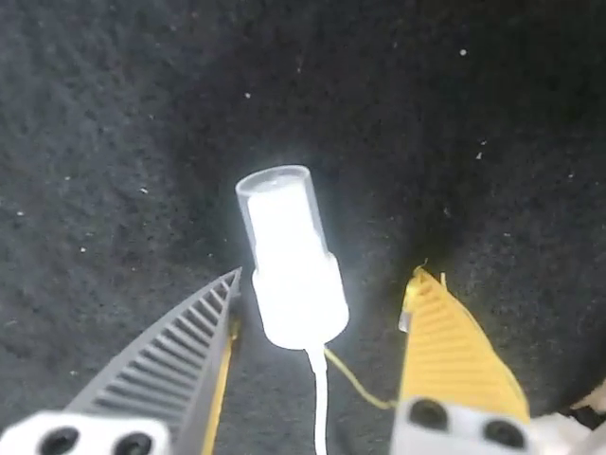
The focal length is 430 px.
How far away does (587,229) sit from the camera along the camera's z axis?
123 millimetres

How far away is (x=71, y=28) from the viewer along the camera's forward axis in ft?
0.322

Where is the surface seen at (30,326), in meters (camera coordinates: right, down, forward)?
(-0.081, 0.032, 0.134)

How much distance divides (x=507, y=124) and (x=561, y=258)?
0.047m

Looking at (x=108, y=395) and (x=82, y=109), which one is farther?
(x=82, y=109)

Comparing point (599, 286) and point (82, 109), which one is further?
point (599, 286)

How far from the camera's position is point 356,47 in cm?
10.3

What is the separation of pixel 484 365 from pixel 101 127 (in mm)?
104

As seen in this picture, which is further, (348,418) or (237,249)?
(348,418)

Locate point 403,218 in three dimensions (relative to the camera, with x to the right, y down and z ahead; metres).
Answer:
(0.032, -0.001, 0.121)

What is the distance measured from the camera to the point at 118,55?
0.331 feet

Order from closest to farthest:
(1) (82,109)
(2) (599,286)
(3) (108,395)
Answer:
(3) (108,395) < (1) (82,109) < (2) (599,286)

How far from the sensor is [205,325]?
10.5 centimetres

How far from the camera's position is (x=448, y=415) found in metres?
0.077

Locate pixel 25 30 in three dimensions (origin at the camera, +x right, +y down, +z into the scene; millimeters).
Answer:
(-61, -44, 98)

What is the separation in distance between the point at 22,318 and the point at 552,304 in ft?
0.539

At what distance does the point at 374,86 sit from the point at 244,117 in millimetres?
33

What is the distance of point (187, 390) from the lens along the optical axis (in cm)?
8.6

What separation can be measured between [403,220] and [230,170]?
1.98 inches

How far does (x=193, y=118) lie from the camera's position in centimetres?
11.0

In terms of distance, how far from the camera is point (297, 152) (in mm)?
114

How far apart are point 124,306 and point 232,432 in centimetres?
6.5

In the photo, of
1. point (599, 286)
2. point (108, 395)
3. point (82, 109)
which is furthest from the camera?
point (599, 286)
